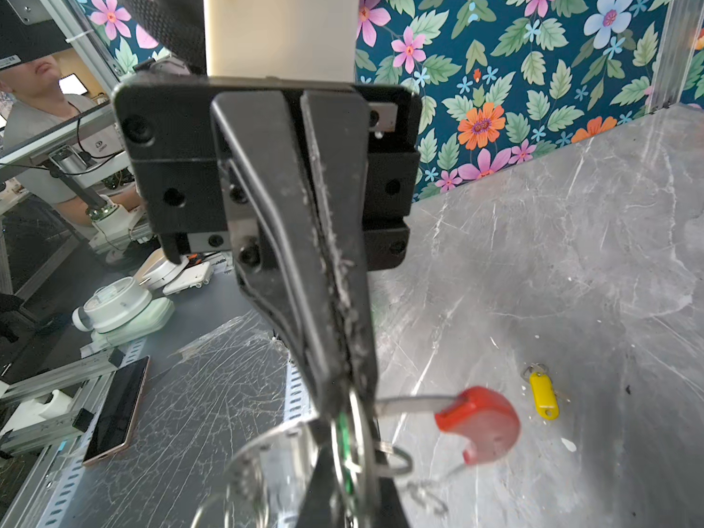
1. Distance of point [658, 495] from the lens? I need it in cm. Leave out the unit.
27.9
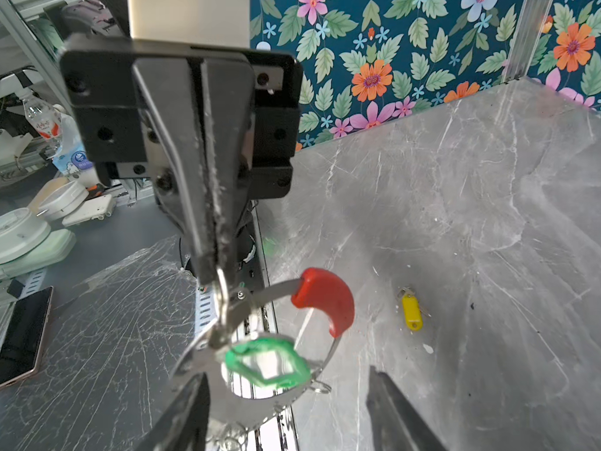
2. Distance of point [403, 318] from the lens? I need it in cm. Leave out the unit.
42.4
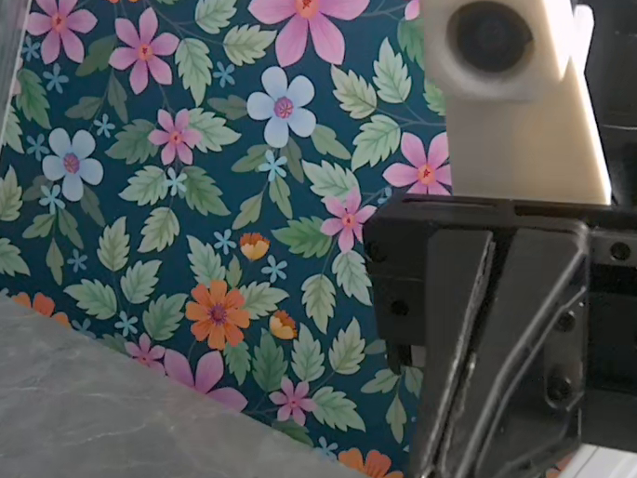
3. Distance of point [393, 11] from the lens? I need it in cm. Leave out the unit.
70.0
